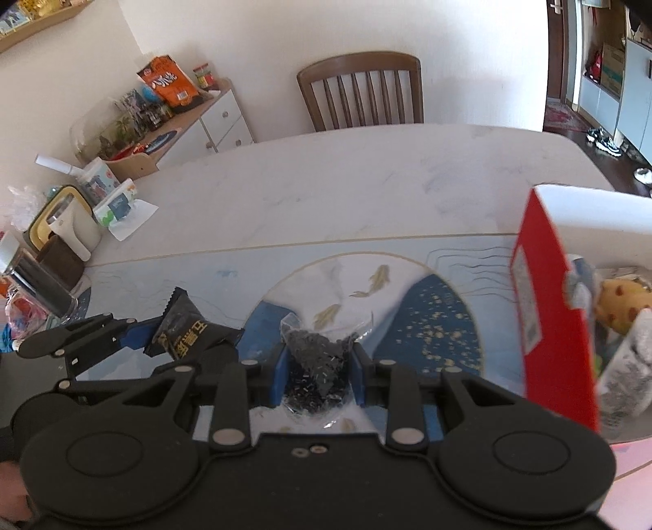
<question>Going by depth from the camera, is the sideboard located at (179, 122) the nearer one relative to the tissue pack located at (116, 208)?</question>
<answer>No</answer>
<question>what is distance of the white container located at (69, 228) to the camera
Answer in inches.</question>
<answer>18.1 in</answer>
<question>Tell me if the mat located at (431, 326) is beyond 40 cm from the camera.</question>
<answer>No</answer>
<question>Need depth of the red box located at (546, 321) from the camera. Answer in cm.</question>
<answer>18.5 cm</answer>
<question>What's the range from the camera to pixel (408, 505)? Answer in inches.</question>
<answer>1.4 in</answer>
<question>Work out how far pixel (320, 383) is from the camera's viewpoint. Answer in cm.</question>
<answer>13.9 cm</answer>
